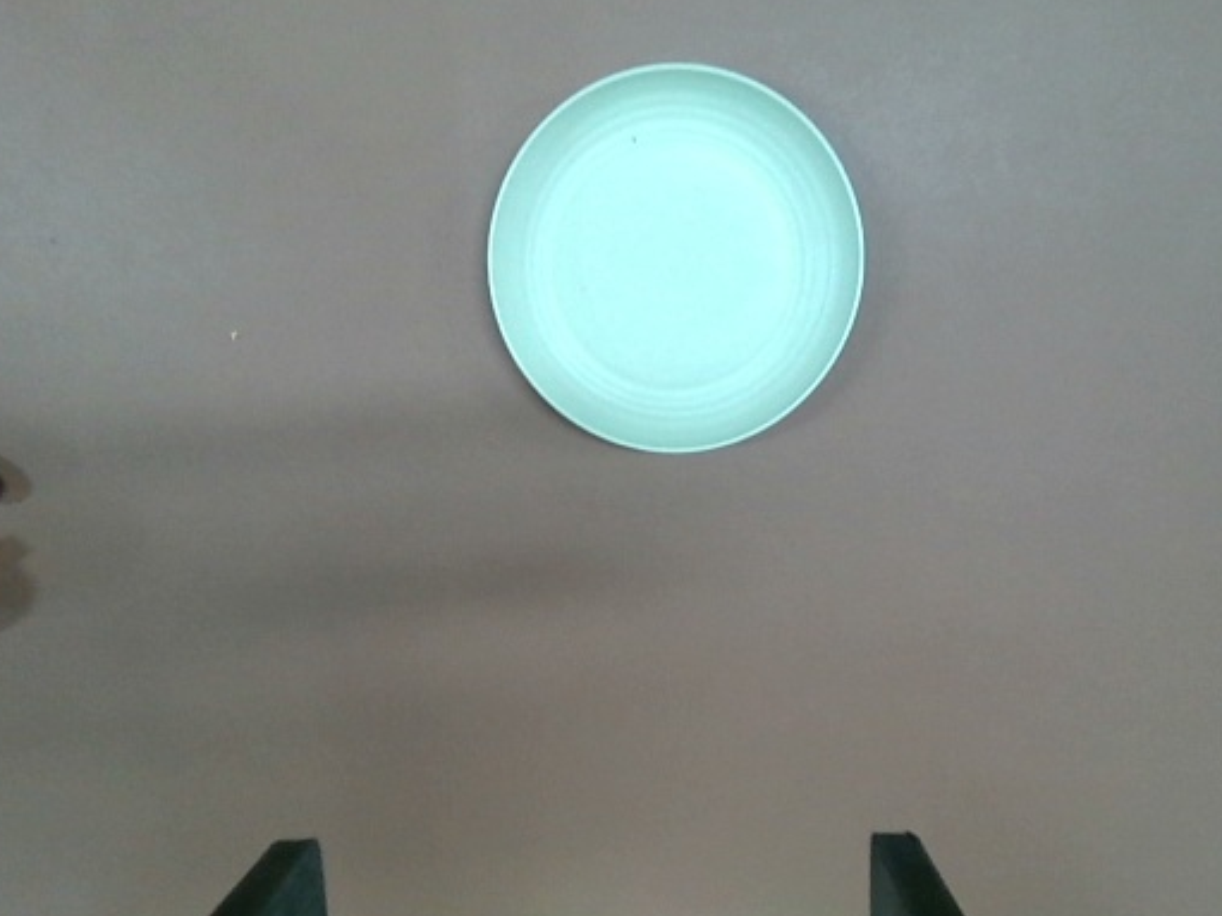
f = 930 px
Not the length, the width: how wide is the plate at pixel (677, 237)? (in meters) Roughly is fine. 0.22
